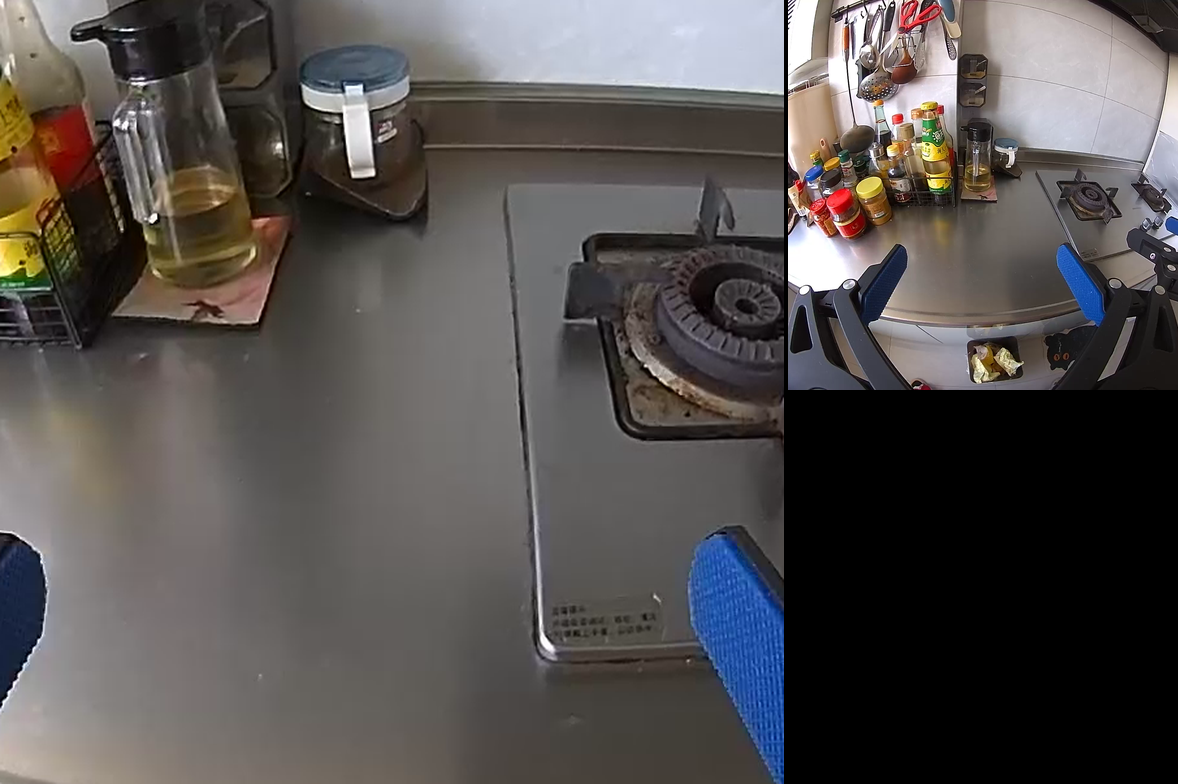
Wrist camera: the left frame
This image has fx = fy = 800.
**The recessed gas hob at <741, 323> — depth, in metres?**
0.46 m

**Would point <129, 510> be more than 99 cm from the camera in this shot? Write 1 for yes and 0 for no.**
0

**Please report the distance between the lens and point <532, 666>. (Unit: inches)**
14 in

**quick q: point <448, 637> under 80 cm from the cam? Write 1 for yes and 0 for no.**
1

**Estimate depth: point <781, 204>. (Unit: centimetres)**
58 cm

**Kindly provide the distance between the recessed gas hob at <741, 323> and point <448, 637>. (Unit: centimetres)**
26 cm

